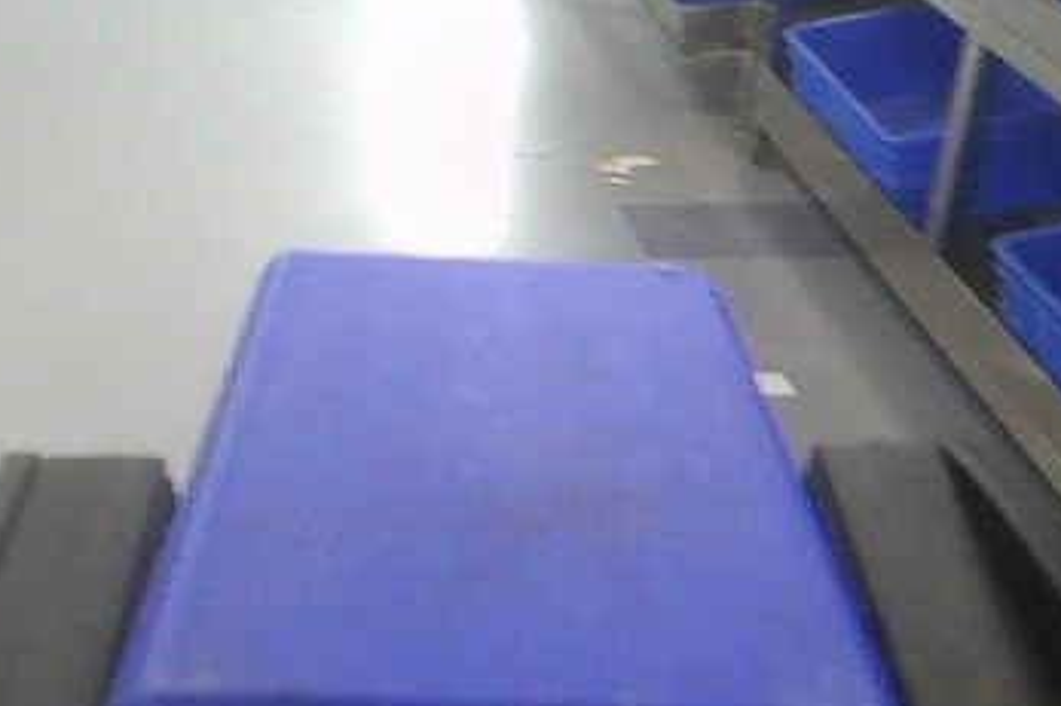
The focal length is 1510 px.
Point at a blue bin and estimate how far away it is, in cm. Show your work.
Location: (499, 646)
Edge pixels: (151, 588), (851, 588)
Apparent span = 851 - 151 = 700 px
Physical span ≈ 4.1 cm
Depth = focal length * physical span / apparent span = 1510 * 4.1 / 700 = 8.8 cm
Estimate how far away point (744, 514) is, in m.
0.094
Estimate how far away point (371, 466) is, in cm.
9.8
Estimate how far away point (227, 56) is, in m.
2.760
